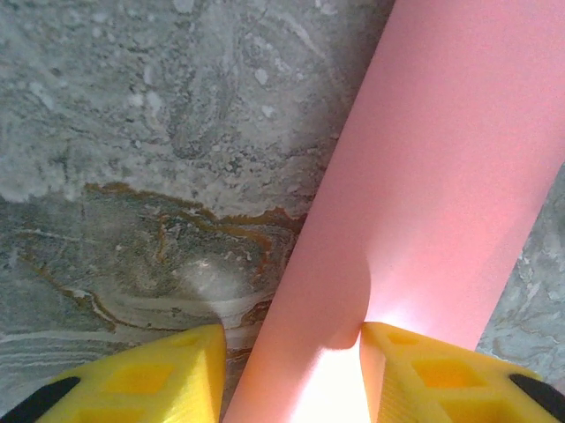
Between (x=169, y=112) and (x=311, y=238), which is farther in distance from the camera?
(x=311, y=238)

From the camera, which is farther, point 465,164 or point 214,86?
point 465,164

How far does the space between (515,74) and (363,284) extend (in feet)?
0.22

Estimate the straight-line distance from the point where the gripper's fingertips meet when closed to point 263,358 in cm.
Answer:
1.0

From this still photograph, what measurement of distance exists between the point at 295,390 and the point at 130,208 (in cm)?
6.6

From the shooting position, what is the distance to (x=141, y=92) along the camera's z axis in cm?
6.1

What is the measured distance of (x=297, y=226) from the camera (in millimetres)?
87

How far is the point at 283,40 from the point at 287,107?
0.01 metres

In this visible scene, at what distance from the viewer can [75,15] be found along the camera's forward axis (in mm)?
53

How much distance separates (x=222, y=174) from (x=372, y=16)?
0.149 feet

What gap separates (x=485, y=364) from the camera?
6.6 centimetres

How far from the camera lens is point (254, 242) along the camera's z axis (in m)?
0.08

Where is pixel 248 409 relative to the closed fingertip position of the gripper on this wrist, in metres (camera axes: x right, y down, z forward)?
(-0.012, 0.022, 0.006)

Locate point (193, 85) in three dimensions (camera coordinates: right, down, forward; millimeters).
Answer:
(-17, -24, 64)

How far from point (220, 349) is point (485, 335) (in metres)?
0.12

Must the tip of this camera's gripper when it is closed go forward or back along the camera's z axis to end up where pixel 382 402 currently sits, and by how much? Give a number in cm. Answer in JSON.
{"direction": "back", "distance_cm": 2.0}

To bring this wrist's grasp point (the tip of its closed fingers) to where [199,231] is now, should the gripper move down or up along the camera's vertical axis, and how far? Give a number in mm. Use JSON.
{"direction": "up", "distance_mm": 31}

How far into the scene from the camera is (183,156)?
69mm

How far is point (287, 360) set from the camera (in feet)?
0.31

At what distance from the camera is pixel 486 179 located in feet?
0.33

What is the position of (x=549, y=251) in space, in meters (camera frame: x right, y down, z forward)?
(0.108, 0.016, 0.141)

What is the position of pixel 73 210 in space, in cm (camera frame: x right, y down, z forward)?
(-4.1, 0.0, 6.5)

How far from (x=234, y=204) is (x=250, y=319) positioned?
0.04 metres

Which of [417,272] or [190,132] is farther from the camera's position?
[417,272]

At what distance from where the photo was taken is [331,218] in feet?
0.28
